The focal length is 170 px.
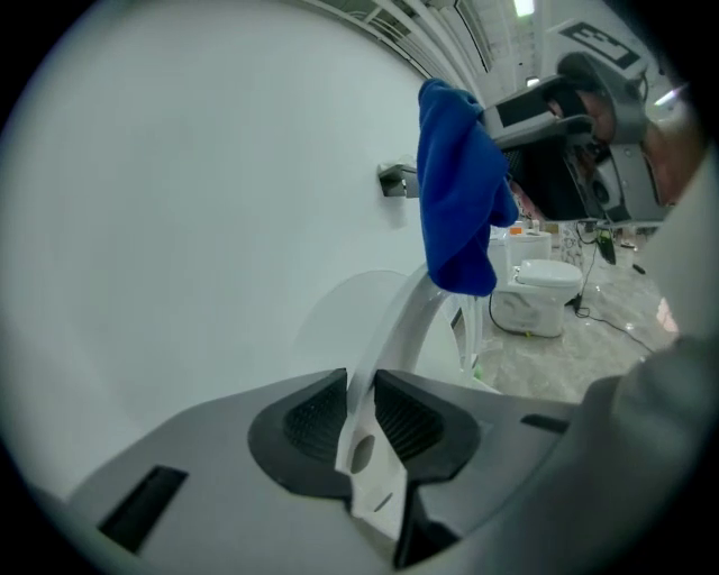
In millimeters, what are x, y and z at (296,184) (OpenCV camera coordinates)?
(-181, -292, 423)

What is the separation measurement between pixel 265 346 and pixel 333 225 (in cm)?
40.1

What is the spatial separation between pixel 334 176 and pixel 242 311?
48.9cm

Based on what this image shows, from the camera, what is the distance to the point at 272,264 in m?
0.403

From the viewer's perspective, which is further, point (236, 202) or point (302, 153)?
point (302, 153)

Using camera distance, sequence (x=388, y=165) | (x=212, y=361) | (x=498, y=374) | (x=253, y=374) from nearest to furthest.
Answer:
(x=212, y=361) < (x=253, y=374) < (x=388, y=165) < (x=498, y=374)

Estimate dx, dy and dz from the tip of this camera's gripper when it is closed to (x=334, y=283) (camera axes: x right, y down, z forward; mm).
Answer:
(-88, -65, 415)

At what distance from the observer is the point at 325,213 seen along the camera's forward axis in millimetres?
490

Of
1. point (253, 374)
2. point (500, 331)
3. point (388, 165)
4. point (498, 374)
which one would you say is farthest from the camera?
point (500, 331)

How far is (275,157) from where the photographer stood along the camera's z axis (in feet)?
1.232

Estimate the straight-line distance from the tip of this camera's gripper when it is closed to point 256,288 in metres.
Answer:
0.379

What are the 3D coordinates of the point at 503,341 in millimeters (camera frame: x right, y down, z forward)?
(963, 367, 905)

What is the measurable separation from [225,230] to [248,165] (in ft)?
0.603

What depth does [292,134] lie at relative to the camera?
0.393 metres

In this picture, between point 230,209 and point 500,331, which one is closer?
point 230,209

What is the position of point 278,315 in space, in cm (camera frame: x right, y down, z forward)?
(-21.4, 7.3, 41.7)

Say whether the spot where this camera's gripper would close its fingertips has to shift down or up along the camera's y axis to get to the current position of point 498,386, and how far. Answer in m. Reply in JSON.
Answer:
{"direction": "down", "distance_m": 0.488}

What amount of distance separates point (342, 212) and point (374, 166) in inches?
11.49

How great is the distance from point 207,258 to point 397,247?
0.659m

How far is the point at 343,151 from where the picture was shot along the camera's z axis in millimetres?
513

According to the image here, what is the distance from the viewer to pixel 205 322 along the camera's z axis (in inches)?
11.87

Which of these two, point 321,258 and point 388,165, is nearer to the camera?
point 321,258

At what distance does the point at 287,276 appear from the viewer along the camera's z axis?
0.429 meters

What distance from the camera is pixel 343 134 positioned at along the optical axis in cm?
50.6

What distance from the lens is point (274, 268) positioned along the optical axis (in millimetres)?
407

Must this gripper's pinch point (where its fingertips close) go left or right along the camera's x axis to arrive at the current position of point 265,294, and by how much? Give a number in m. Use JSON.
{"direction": "left", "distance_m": 0.244}

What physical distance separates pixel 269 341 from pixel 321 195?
447 millimetres
